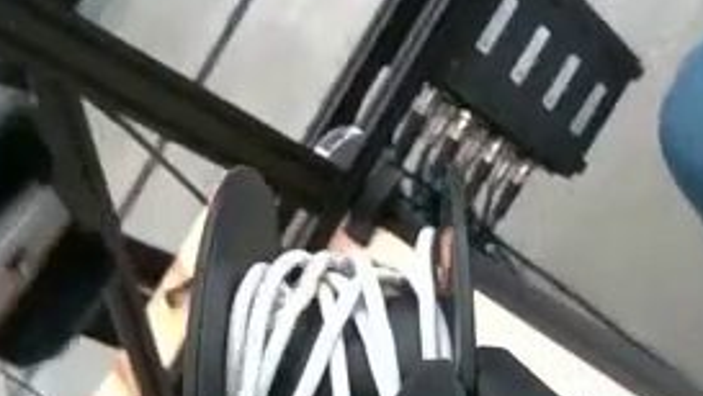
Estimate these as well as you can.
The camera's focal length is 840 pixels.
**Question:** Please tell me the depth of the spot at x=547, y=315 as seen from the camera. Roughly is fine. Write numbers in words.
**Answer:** forty-six centimetres

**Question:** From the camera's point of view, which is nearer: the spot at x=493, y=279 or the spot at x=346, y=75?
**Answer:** the spot at x=493, y=279

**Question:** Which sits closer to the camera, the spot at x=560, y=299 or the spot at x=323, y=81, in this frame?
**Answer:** the spot at x=560, y=299

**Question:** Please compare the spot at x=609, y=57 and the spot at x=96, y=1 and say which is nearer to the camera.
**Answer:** the spot at x=609, y=57

